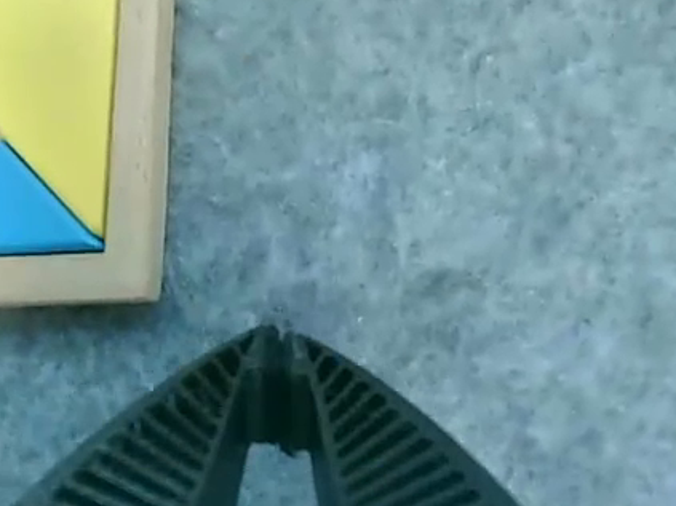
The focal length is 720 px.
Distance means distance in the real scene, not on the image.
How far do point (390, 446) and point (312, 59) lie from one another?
89mm

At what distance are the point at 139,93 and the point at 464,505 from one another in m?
0.104

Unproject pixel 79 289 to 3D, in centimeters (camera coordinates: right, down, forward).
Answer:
(-5.2, 0.7, 14.5)

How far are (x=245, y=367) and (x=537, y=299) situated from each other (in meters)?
0.060

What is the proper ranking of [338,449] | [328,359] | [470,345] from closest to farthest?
[338,449]
[328,359]
[470,345]

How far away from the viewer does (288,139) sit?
0.153m

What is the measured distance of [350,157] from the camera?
5.93 inches

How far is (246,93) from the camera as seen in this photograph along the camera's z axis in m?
0.156

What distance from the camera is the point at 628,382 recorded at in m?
0.137

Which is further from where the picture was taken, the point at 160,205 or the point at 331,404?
the point at 160,205

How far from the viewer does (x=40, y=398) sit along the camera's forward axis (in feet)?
0.497

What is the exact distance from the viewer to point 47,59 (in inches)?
6.02

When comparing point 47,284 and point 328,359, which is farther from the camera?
point 47,284

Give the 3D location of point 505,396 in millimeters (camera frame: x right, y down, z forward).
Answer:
(32, 27, 139)

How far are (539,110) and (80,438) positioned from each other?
4.53 inches

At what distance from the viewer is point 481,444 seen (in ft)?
0.454

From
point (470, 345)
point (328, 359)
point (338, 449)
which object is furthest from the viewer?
point (470, 345)

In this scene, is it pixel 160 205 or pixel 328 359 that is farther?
pixel 160 205

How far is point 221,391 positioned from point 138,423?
16mm

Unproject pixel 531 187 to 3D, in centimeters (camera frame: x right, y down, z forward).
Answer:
(3.9, -1.3, 14.5)

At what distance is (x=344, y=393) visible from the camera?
11.0 cm

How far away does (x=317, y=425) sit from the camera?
0.352ft

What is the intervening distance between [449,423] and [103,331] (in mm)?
73
